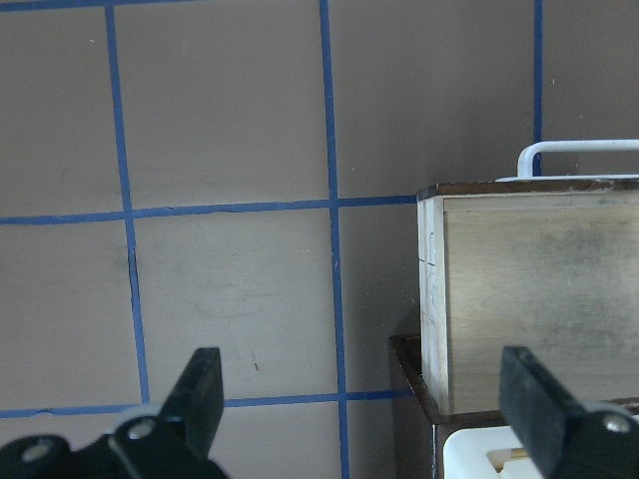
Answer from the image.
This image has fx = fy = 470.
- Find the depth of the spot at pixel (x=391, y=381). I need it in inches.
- 22.0 inches
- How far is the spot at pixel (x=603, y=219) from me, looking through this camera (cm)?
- 43.4 centimetres
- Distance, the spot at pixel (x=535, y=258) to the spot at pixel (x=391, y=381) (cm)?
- 22.9 centimetres
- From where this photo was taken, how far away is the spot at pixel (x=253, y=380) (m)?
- 0.565 metres
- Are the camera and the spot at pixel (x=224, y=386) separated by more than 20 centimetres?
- yes
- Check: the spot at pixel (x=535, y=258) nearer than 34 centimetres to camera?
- no
